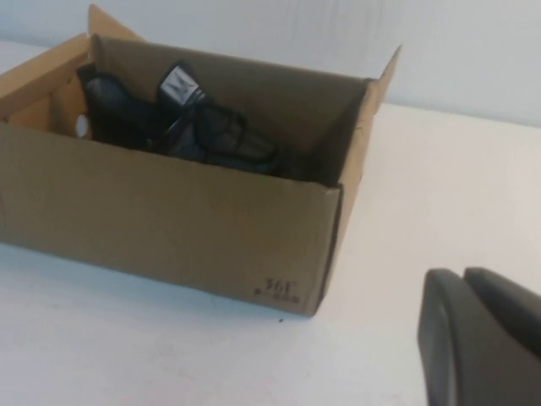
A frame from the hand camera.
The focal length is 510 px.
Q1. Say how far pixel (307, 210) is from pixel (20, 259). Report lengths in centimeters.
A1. About 26.4 cm, straight-line.

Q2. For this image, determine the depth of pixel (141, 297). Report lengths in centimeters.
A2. Around 42.1 cm.

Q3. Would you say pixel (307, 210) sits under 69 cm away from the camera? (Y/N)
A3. Y

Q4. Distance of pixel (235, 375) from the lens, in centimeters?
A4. Roughly 36.5 cm.

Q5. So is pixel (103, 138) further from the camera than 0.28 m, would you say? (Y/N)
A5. Y

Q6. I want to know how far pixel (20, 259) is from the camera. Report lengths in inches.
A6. Maybe 17.7 in.

